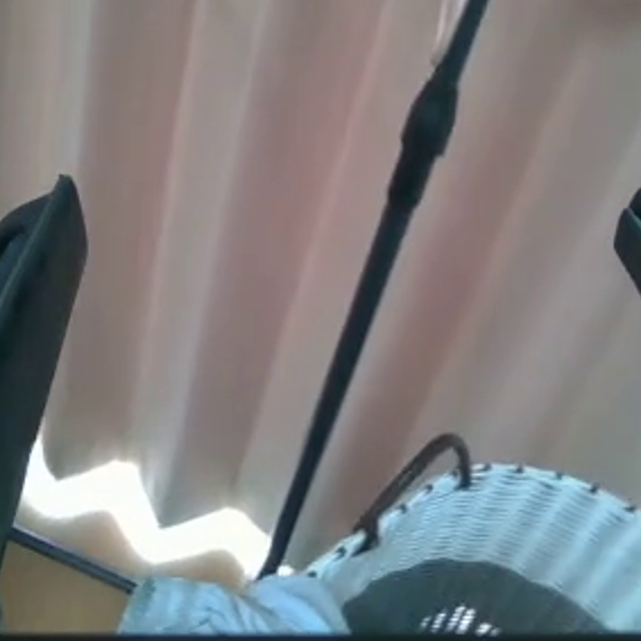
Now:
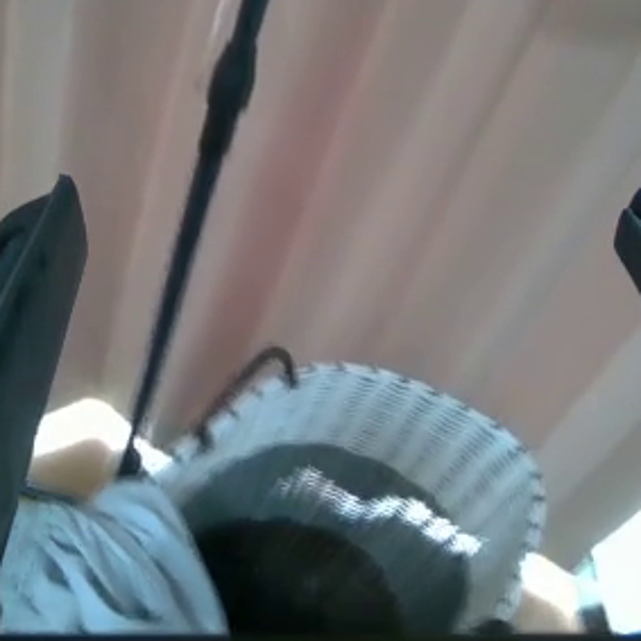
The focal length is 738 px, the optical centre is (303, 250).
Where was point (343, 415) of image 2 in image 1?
[517, 529]
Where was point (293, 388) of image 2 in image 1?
[465, 488]
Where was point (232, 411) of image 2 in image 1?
[399, 504]
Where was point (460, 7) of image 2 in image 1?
out of view
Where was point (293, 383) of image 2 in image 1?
[465, 482]
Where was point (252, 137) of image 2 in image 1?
[422, 212]
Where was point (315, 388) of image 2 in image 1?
[489, 491]
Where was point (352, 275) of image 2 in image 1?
[521, 372]
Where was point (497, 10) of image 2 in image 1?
out of view
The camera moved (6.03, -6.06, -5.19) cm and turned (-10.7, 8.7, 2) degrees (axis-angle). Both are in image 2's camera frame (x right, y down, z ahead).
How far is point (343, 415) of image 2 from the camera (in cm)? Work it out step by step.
In image 1: (517, 529)
Lens distortion: small
Without the rotation = (517, 529) rotated by (10.7, -8.7, -2) degrees = (399, 369)
Shift in x = 399 - 343 = 56 px
Pixels from centre = 399 - 303 = 96 px
Depth = (focal length * move right - pixels from centre * move ahead) / shift = (738 * 6.03 - 96 * (-5.19)) / 56 = (4450.14 - (-498.24)) / 56 = 4948.38 / 56 = 88.4 cm
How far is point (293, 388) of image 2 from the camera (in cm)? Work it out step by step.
In image 1: (465, 488)
Lens distortion: small
Without the rotation = (465, 488) rotated by (10.7, -8.7, -2) degrees = (351, 336)
Shift in x = 351 - 293 = 58 px
Pixels from centre = 351 - 303 = 48 px
Depth = (focal length * move right - pixels from centre * move ahead) / shift = (738 * 6.03 - 48 * (-5.19)) / 58 = (4450.14 - (-249.12)) / 58 = 4699.26 / 58 = 81.0 cm
